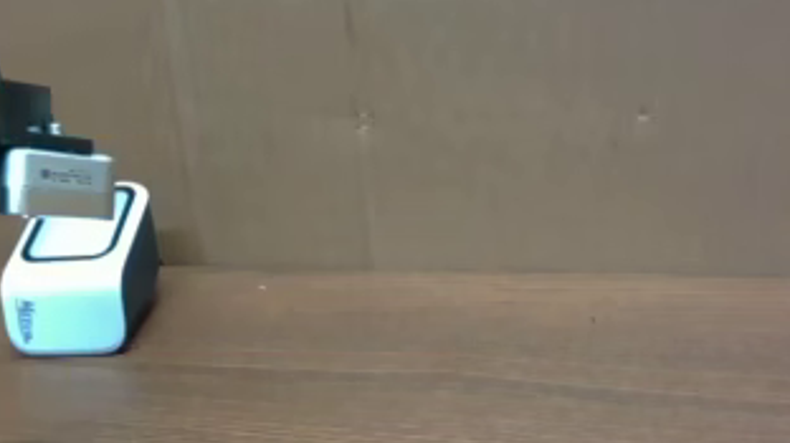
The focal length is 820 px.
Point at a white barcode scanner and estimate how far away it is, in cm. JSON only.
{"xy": [82, 267], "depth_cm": 56.2}
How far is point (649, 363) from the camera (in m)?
0.481
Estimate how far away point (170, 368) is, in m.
0.545
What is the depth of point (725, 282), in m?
0.563
